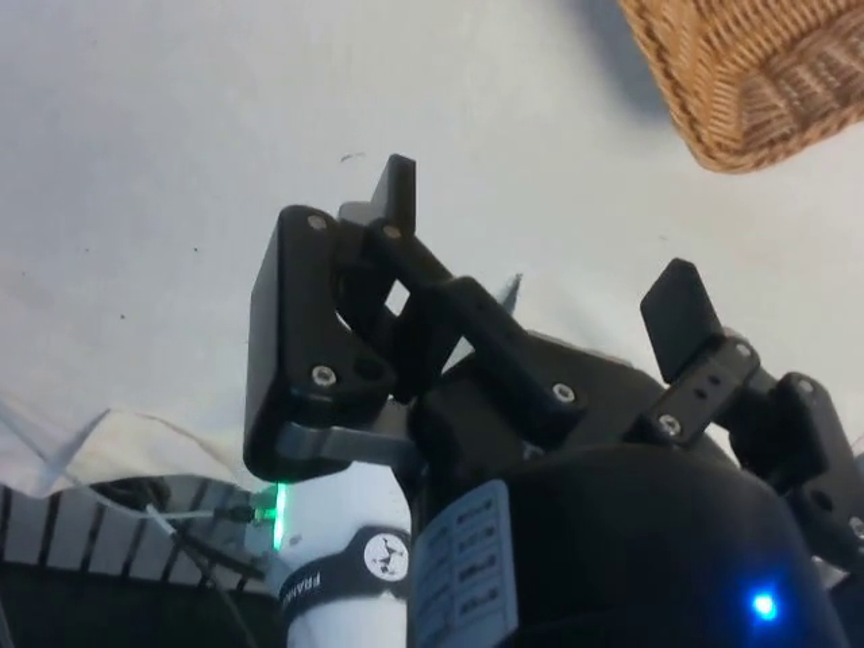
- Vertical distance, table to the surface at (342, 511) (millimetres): 88
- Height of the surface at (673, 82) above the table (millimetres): 60
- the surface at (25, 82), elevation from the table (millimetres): 0
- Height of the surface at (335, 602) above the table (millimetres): 158
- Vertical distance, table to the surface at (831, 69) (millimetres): 34
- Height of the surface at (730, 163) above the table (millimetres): 64
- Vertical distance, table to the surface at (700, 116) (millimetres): 61
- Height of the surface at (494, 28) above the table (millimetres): 0
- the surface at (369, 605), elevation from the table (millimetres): 162
